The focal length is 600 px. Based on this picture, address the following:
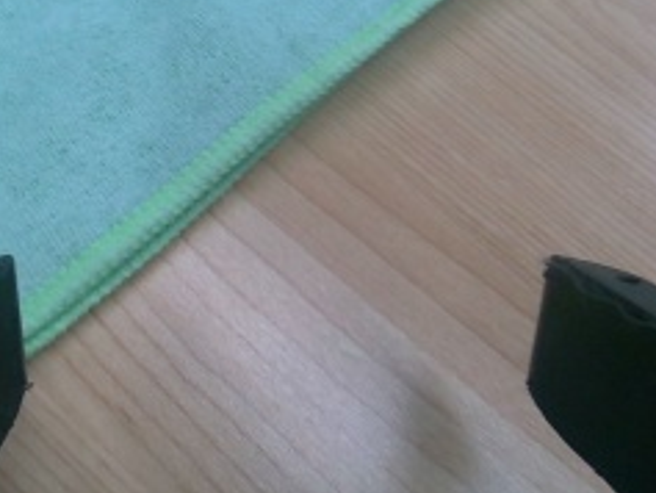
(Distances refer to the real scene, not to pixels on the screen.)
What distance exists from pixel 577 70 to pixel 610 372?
0.380ft

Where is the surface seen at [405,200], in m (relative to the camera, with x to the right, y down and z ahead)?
(0.018, -0.011, 0.148)

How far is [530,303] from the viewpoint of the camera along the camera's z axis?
0.140 metres

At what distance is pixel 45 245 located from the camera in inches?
4.71

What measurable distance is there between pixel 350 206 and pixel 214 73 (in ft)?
0.152

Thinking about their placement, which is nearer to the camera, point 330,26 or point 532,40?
point 330,26

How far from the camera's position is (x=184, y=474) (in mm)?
111

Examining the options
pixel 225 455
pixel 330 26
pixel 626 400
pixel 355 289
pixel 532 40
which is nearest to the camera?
pixel 626 400

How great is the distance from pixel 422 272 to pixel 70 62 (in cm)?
10.0

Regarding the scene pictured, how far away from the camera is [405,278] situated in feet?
0.453

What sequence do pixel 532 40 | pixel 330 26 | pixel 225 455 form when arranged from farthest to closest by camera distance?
1. pixel 532 40
2. pixel 330 26
3. pixel 225 455

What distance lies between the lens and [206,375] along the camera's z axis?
12.0 centimetres

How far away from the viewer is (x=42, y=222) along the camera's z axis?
12.2 centimetres

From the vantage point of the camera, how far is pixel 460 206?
0.150 metres

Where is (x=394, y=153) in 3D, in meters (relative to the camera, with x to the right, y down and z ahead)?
(0.016, -0.023, 0.154)

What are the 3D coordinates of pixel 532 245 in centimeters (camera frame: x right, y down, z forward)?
(4.6, 0.0, 14.8)

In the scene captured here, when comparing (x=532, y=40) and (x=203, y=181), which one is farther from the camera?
(x=532, y=40)

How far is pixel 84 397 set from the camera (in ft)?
0.374

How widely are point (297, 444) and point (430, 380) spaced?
0.031m

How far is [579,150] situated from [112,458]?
5.22 inches

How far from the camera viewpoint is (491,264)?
14.4 centimetres

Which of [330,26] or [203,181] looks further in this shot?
[330,26]

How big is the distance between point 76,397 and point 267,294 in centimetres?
4.5
